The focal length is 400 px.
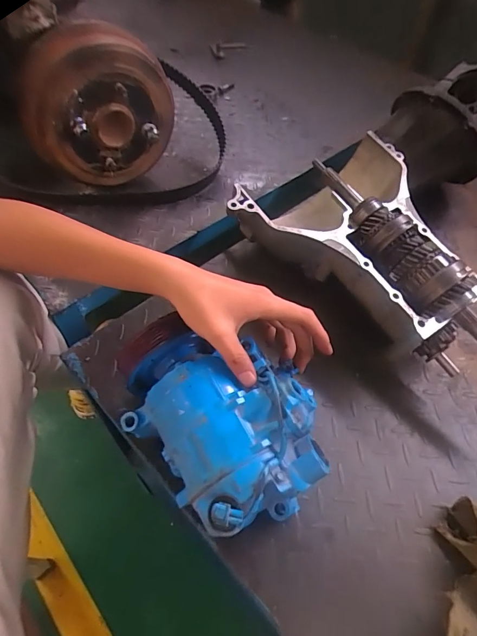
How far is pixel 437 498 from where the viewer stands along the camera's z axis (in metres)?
0.45

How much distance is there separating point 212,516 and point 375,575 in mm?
195

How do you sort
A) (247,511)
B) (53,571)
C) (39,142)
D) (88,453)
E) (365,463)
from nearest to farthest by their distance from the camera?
(247,511)
(365,463)
(39,142)
(53,571)
(88,453)

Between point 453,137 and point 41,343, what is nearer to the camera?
point 41,343

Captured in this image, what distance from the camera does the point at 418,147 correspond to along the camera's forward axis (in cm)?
68.0

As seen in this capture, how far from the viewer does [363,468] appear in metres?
0.46

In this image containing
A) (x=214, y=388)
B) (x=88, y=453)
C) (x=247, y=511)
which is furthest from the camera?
(x=88, y=453)

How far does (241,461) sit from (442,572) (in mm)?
256

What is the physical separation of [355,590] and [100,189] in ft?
2.15

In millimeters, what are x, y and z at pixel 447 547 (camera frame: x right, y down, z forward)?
(218, 240, 414)

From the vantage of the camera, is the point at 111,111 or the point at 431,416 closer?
the point at 431,416

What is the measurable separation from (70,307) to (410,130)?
0.62 m

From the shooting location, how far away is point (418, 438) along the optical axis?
485mm

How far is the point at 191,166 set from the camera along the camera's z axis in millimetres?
778

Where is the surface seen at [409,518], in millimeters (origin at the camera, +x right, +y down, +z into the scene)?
(186, 219, 432)

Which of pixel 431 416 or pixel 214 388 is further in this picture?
pixel 431 416

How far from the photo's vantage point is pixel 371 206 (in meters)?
0.51

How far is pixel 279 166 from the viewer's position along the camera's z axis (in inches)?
31.07

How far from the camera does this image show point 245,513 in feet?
1.07

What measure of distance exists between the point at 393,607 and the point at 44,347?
49.5 centimetres

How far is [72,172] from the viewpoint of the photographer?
0.63 metres

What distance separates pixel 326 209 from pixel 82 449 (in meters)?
0.94

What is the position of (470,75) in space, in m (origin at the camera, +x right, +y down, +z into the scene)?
(0.381, -0.398, 0.651)
